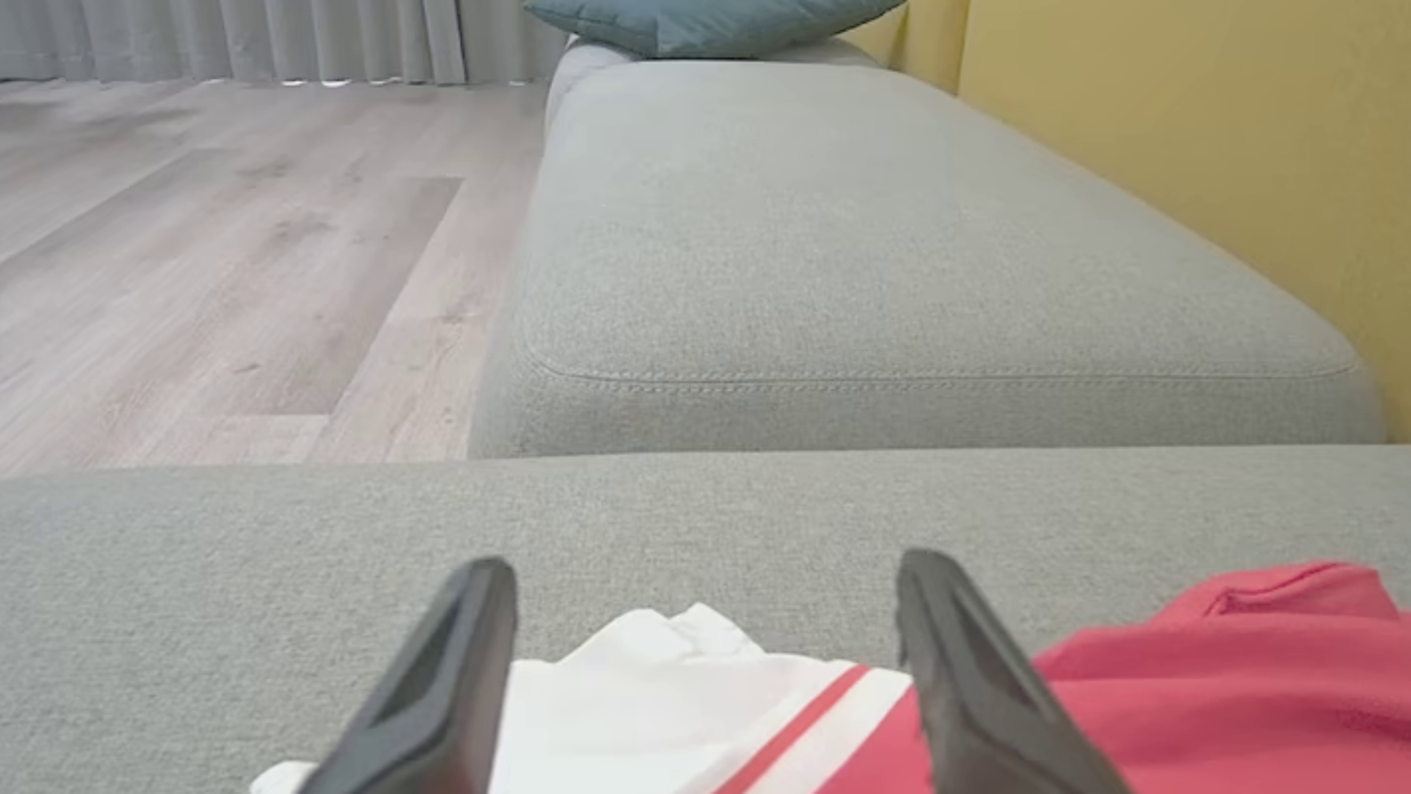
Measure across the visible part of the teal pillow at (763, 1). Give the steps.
Actual span ≈ 64.9 cm
Edges: (526, 1), (901, 1)
Span in pixels = 901 - 526 = 375 px
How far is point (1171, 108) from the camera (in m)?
0.883
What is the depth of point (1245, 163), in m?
0.777
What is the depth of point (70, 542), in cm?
32.9
